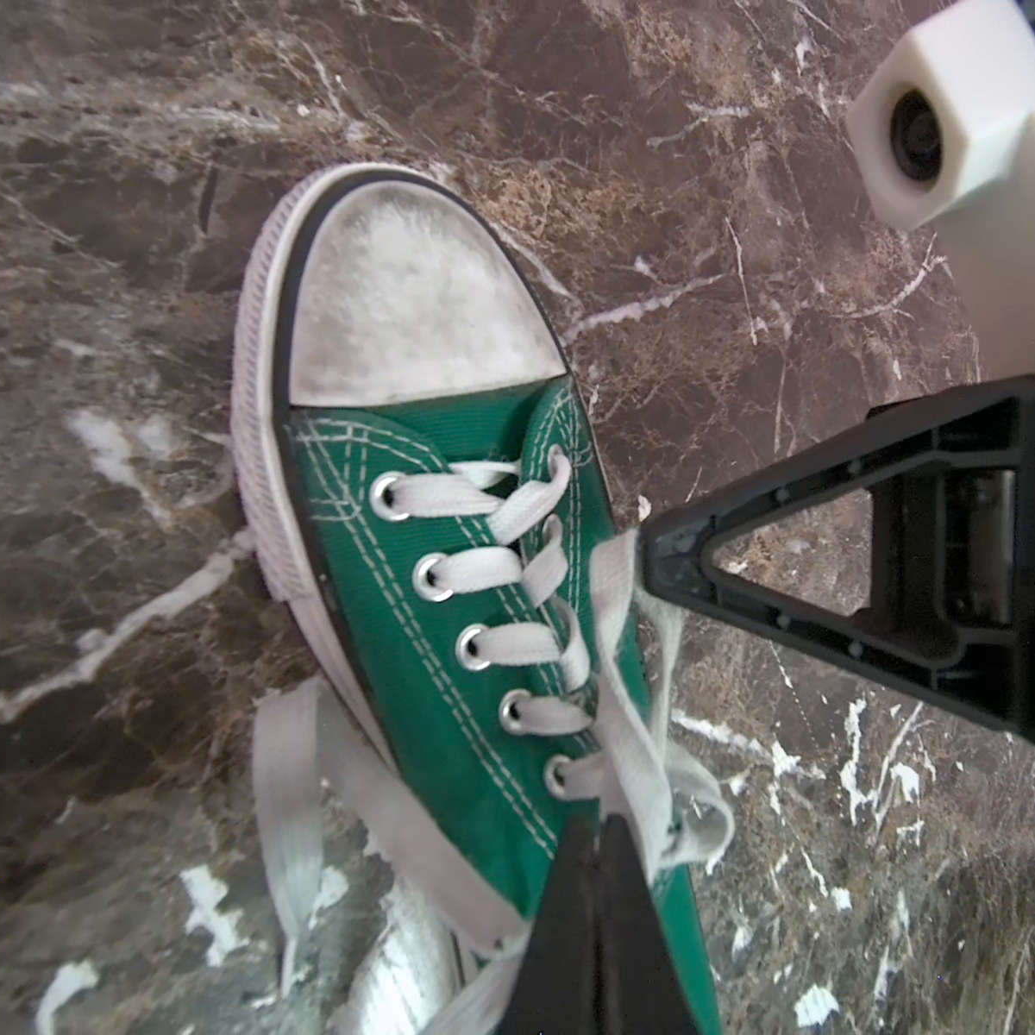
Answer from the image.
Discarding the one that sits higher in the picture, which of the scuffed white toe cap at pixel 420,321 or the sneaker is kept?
The sneaker
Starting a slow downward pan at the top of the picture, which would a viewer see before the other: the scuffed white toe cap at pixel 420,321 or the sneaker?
The scuffed white toe cap
